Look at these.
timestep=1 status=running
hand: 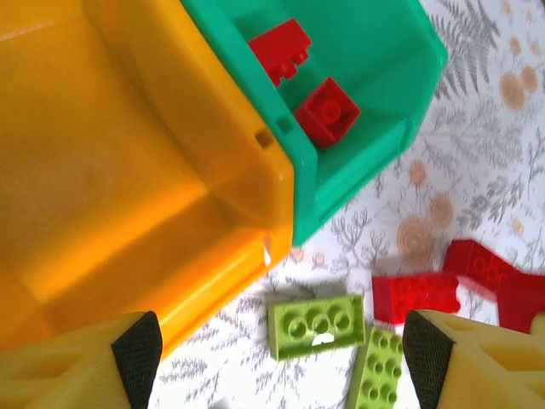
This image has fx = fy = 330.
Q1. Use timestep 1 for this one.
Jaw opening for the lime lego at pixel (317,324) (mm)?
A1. 32

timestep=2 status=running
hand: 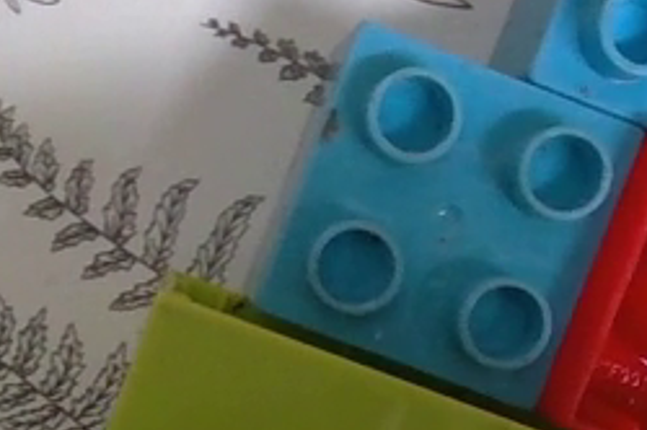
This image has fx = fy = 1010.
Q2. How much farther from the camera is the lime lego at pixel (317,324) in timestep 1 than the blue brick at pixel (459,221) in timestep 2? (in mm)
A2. 107

